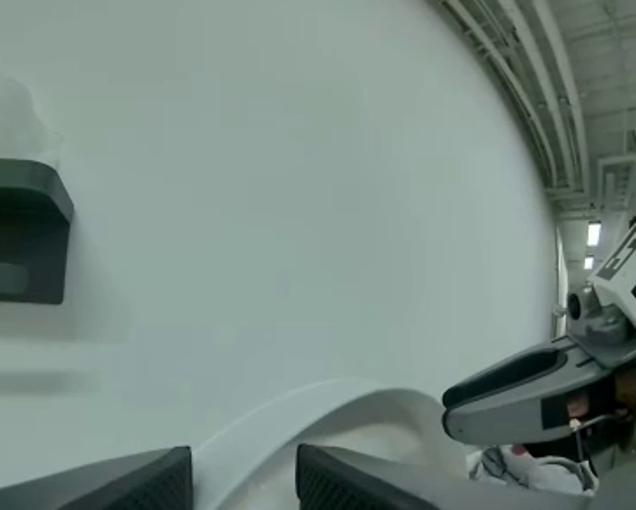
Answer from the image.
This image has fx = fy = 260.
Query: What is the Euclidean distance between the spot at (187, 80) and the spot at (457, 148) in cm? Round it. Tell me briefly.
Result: About 76 centimetres, straight-line.
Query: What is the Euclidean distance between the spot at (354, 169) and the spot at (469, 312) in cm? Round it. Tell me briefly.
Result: About 54 centimetres, straight-line.
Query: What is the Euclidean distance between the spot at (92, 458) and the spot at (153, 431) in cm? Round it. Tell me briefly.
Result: About 7 centimetres, straight-line.
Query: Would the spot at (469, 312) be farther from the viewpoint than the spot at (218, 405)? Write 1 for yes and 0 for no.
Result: 1
